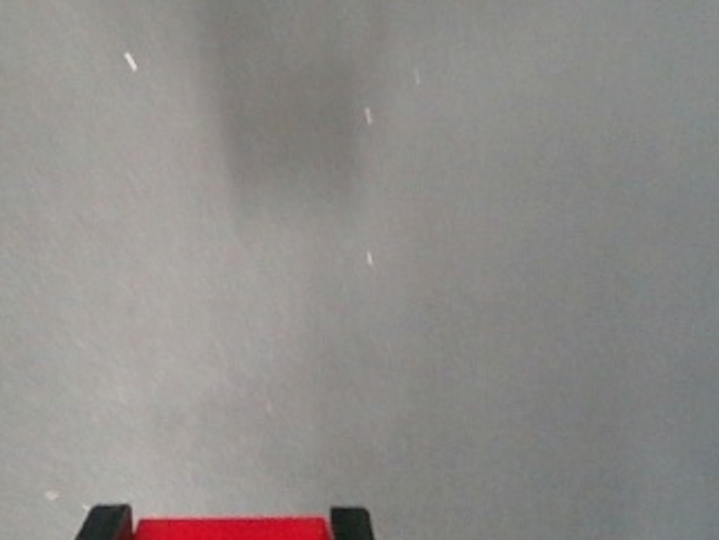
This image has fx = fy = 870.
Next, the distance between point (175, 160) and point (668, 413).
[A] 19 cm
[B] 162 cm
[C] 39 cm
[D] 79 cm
[A]
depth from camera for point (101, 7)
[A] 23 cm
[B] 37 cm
[A]
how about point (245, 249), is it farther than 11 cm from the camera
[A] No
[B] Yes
[B]
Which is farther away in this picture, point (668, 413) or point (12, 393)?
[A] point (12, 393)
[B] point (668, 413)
[B]
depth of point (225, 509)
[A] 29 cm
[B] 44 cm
[A]
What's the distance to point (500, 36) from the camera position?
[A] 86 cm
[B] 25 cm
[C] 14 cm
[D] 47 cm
[B]
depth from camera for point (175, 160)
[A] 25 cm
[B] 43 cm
[A]
